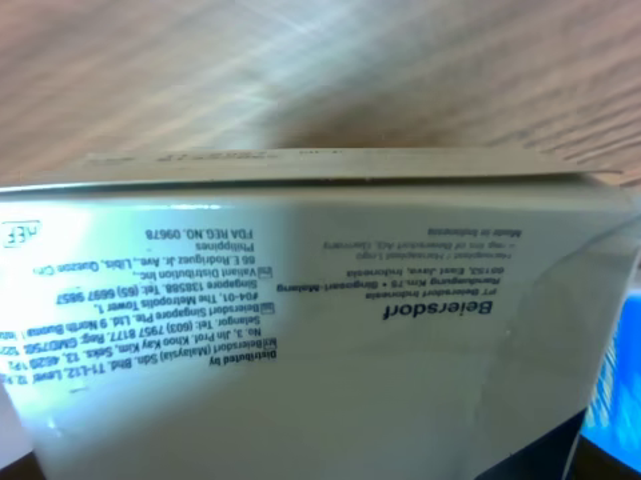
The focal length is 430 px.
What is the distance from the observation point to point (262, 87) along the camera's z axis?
16.0 cm

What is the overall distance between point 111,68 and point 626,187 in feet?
0.65

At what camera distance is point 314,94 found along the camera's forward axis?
0.524 feet

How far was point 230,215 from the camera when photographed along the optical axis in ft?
0.16

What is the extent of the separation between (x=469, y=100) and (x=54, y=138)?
0.16m

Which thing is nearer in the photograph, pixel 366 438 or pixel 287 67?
pixel 366 438

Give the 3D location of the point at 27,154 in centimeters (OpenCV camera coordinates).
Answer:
(-11.9, -3.5, 17.3)

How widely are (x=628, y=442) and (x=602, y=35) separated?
144 mm

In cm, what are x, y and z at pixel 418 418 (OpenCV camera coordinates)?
(1.4, 2.5, 6.1)

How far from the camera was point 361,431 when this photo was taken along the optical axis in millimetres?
61

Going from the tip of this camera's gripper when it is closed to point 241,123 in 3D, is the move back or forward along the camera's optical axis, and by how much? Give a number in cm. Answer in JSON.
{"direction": "forward", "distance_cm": 6.9}

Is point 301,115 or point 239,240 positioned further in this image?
point 301,115

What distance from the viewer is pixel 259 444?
6.1cm

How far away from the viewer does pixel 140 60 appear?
0.16 metres

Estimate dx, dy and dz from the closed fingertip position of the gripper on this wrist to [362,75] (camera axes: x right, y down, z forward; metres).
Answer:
(0.016, -0.094, 0.062)

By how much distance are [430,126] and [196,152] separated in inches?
3.54

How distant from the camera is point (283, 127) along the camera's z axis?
0.16 m

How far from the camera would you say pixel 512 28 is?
14.9 centimetres

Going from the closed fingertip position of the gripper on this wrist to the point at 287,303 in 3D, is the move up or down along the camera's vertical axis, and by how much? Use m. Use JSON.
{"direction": "up", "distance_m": 0.027}

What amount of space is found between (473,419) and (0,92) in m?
0.20

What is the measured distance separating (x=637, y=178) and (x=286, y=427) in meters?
0.17

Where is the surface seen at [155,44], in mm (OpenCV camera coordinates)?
(-61, -72, 158)

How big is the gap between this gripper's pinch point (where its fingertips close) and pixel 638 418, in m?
0.13

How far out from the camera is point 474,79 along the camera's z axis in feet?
0.51

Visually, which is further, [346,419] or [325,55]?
[325,55]
